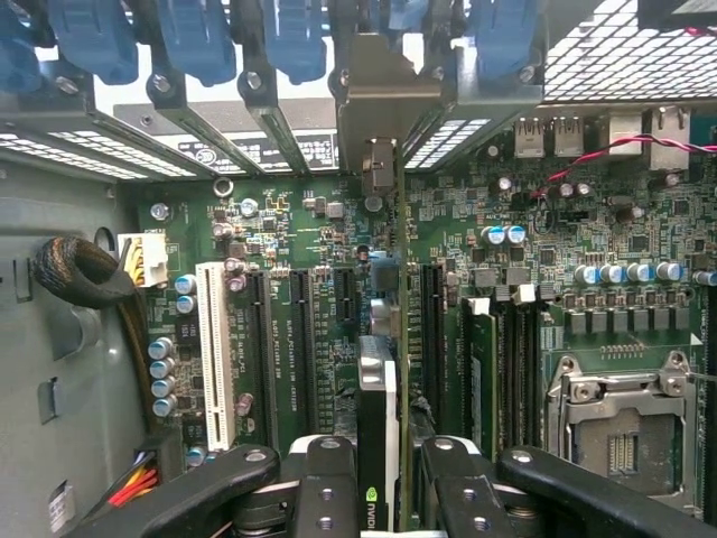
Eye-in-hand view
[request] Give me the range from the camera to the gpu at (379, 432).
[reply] The camera sees the gpu at (379, 432) at a depth of 132 millimetres.
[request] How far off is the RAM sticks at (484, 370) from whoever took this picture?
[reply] Measured from the camera, the RAM sticks at (484, 370) is 195 millimetres away.
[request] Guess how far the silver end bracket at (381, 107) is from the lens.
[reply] Relative to the camera, the silver end bracket at (381, 107) sits at a depth of 104 millimetres.
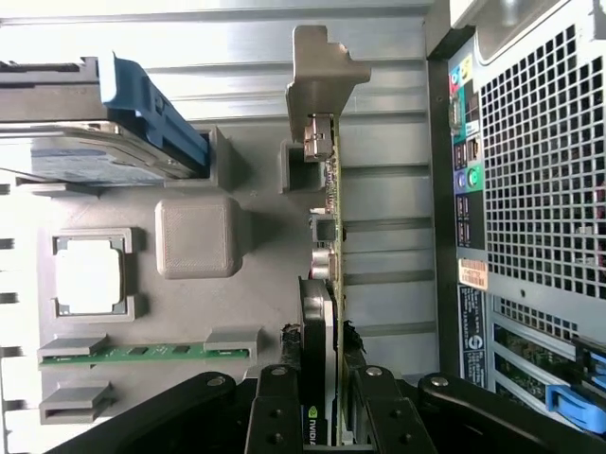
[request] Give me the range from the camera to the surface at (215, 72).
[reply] The camera sees the surface at (215, 72) at a depth of 274 millimetres.
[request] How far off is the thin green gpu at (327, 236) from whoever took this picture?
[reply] Measured from the camera, the thin green gpu at (327, 236) is 146 millimetres away.
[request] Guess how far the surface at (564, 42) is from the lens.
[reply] Relative to the camera, the surface at (564, 42) sits at a depth of 155 millimetres.
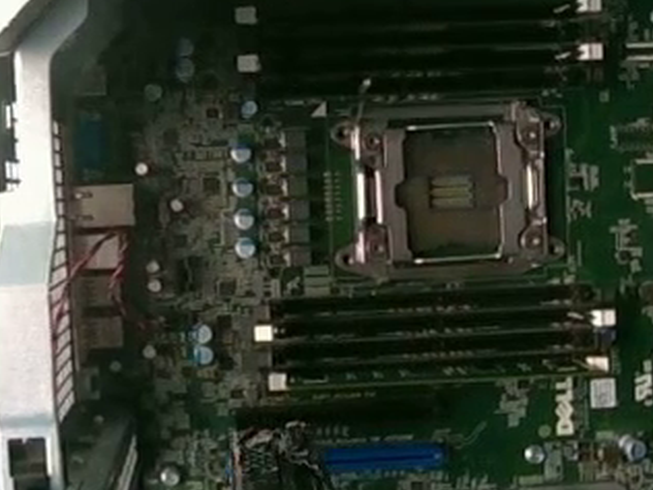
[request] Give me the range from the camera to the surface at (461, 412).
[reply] The camera sees the surface at (461, 412) at a depth of 376 millimetres.
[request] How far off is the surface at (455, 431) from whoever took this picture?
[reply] Measured from the camera, the surface at (455, 431) is 376 millimetres away.
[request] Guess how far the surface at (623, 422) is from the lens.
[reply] Relative to the camera, the surface at (623, 422) sits at a depth of 387 millimetres.
